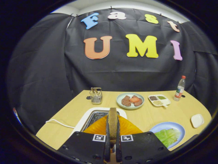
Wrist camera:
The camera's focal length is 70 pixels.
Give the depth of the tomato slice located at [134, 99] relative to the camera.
49.3 centimeters.
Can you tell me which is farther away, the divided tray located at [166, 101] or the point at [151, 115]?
The divided tray located at [166, 101].
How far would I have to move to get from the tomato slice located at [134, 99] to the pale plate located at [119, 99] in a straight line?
11.2 centimeters.
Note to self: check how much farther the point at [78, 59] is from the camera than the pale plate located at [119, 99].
22.5 centimeters.
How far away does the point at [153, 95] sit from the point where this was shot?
52.1 centimeters.
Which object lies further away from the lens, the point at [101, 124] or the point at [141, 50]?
The point at [141, 50].
